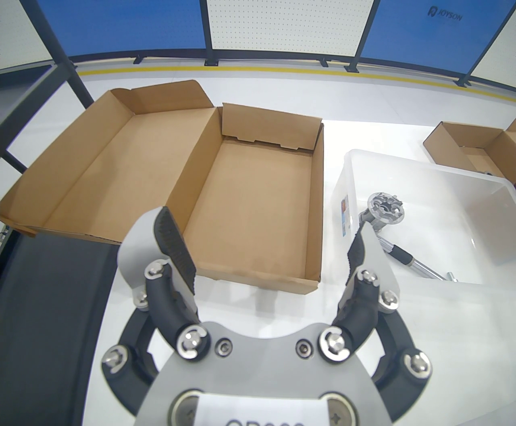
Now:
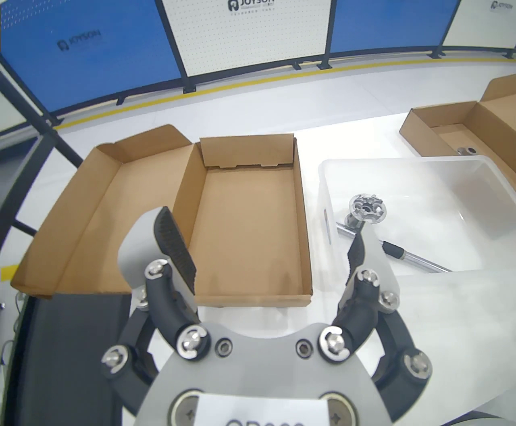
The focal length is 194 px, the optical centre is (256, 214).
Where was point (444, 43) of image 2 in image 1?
[472, 74]
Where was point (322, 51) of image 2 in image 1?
[353, 54]
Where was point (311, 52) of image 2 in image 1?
[341, 52]
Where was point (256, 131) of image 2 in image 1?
hidden
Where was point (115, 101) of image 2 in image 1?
[133, 60]
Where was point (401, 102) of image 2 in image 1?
[420, 121]
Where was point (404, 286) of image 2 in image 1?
[407, 293]
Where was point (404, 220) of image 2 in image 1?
[416, 228]
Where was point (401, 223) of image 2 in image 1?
[412, 231]
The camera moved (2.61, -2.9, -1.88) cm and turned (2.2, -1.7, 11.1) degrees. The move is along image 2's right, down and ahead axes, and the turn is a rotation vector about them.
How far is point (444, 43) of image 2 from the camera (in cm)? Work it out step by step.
Match in image 1: (472, 74)
Lens distortion: too large to triangulate
Depth by eye ≈ 191.0 cm
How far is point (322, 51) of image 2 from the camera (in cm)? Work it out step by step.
Match in image 1: (353, 54)
Lens distortion: too large to triangulate
Depth by eye ≈ 176.0 cm
